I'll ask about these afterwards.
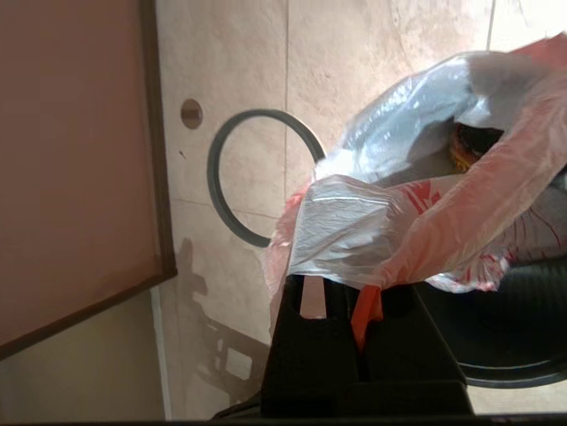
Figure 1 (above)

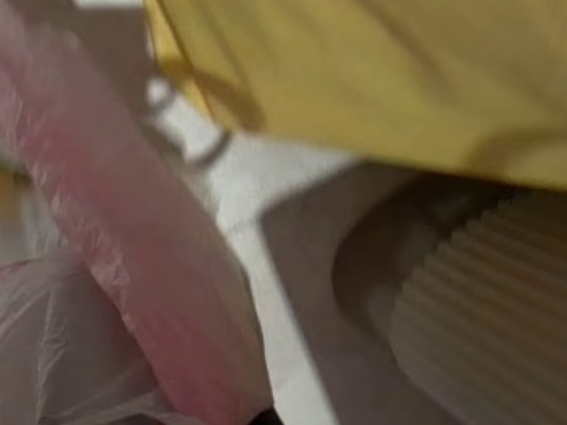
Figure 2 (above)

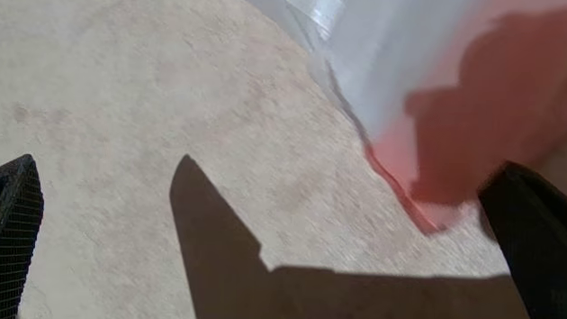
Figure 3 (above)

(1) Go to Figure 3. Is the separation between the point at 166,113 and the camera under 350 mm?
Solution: yes
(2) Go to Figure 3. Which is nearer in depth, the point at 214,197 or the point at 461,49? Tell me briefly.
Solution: the point at 461,49
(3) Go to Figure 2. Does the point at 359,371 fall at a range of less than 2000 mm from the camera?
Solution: yes
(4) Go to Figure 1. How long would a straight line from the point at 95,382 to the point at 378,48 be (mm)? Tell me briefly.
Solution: approx 901 mm
